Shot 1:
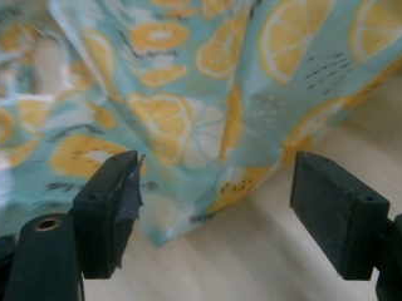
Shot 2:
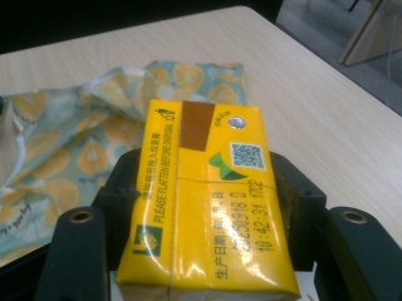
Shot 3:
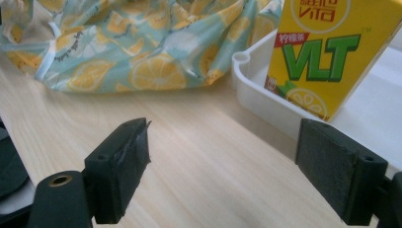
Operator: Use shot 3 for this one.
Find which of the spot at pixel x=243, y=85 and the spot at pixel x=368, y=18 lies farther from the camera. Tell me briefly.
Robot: Farther: the spot at pixel x=243, y=85
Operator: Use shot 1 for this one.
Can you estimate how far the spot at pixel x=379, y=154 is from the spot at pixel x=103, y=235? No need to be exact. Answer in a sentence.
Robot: The distance is about 14 cm.
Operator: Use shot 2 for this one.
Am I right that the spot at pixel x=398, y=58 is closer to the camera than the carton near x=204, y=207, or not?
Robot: No.
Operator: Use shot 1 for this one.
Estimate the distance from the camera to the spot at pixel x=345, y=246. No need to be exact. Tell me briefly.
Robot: Maybe 7 cm.
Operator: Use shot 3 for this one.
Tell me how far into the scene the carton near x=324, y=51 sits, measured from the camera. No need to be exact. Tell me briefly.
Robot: Approximately 14 cm.
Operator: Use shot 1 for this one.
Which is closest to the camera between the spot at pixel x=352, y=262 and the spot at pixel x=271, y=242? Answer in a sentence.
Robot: The spot at pixel x=352, y=262 is nearer the lens.
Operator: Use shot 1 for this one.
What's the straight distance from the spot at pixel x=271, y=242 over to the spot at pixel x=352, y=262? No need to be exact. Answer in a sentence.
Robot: I'd say 6 cm.
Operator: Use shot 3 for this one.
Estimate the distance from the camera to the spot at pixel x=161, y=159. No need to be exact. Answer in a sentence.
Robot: I'd say 18 cm.
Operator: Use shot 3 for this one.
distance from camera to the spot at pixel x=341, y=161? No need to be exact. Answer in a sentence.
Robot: The spot at pixel x=341, y=161 sits about 7 cm away.
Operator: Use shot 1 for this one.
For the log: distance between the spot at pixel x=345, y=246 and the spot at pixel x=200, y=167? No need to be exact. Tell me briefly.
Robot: approx 9 cm
